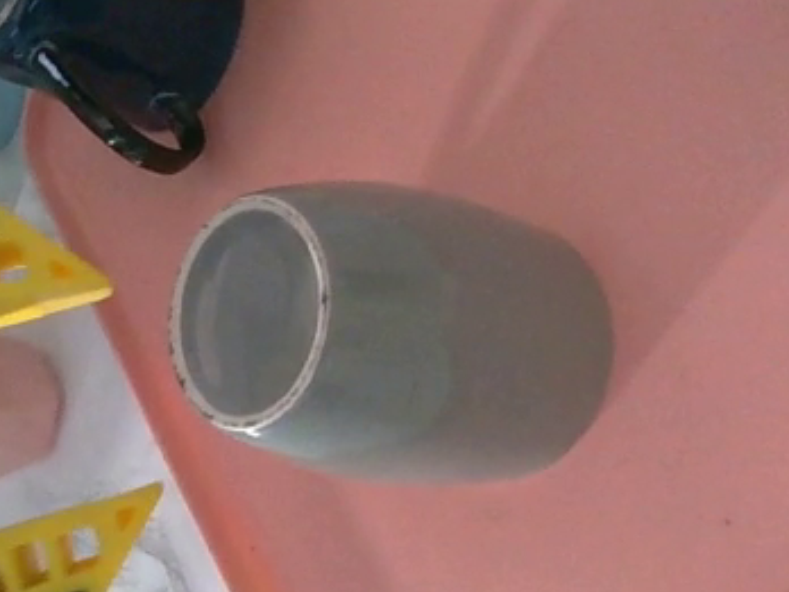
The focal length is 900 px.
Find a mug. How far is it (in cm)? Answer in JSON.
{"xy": [372, 330], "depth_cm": 18.5}
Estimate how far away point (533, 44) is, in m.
0.267
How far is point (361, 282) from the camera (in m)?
0.184
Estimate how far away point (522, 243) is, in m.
0.223
